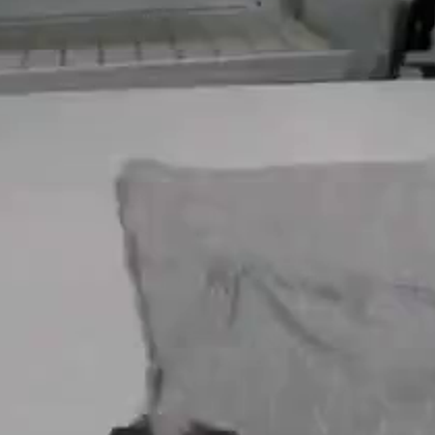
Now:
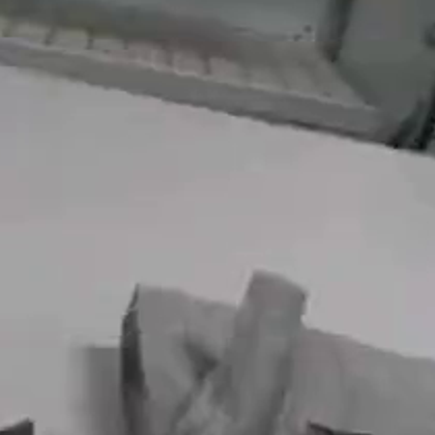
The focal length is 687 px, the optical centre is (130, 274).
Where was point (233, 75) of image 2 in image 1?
[203, 54]
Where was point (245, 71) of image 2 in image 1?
[214, 47]
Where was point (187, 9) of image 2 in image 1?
[148, 3]
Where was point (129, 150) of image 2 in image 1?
[115, 141]
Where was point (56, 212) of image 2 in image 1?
[60, 207]
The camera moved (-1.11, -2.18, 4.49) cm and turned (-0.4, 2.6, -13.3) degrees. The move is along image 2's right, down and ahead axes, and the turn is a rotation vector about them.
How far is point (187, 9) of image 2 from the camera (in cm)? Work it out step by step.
In image 1: (148, 3)
Lens distortion: small
Without the rotation = (148, 3) rotated by (0.4, -2.6, 13.3) degrees = (180, 6)
Disparity in x = 180 - 187 = -7 px, too small to triangulate
Depth: about 125.6 cm
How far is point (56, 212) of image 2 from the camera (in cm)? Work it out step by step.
In image 1: (60, 207)
Lens distortion: small
Without the rotation = (60, 207) rotated by (0.4, -2.6, 13.3) degrees = (47, 184)
Disparity in y = 184 - 212 = -28 px
Pixels from centre = 184 - 274 = -90 px
Depth = (focal length * move down - pixels from centre * move ahead) / disparity = (687 * (-2.18) - (-90) * 4.49) / (-28) = (-1497.66 - (-404.1)) / (-28) = -1093.56 / (-28) = 39.1 cm
